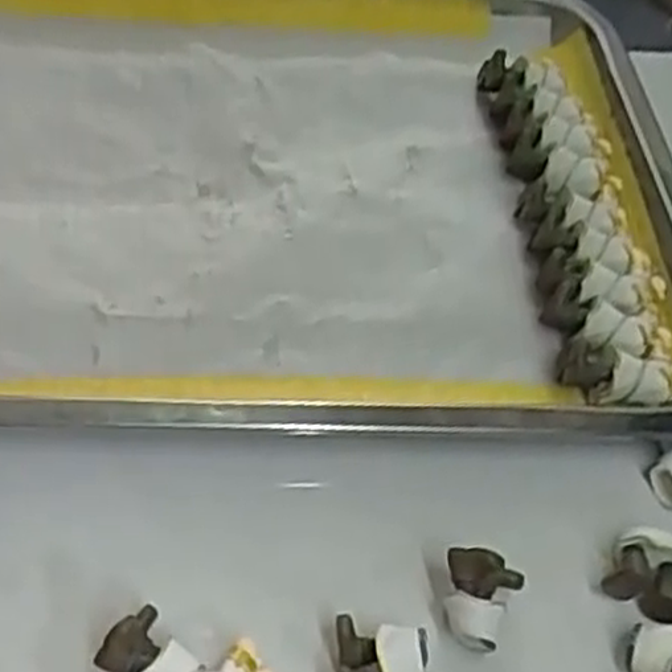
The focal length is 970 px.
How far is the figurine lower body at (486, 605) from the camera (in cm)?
30.3
